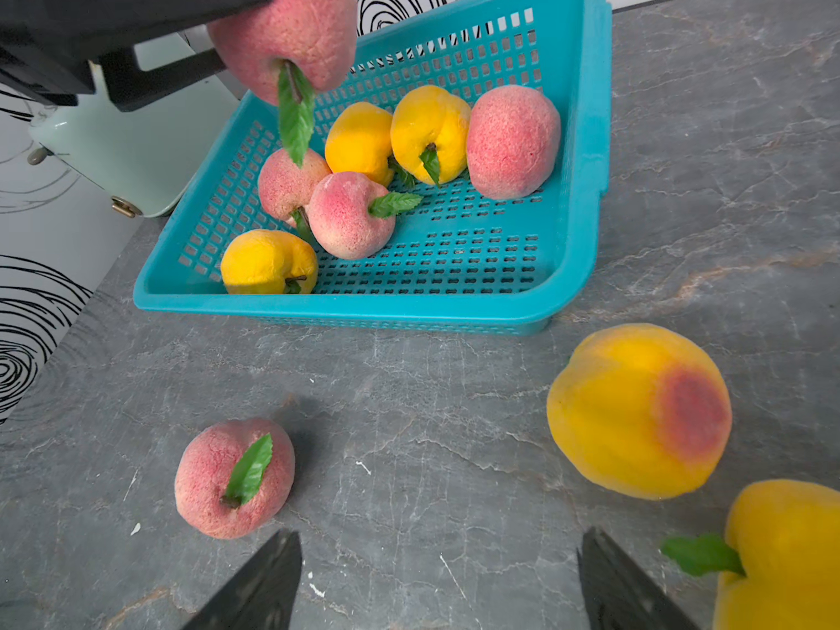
Turning the photo upside down by flipping it top to bottom, on which side would the pink peach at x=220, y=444 appear, left or right?
(A) left (B) right
(A) left
If this photo were rotated 180 degrees, would the pink peach end up left of centre?
(A) yes (B) no
(B) no
